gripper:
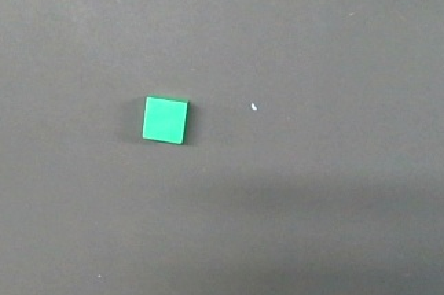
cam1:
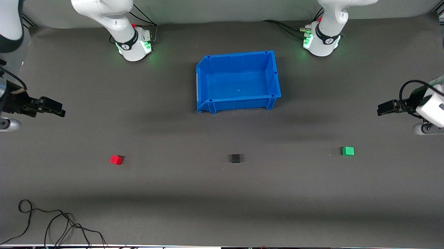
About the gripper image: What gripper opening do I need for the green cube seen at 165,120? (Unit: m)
roughly 0.038m
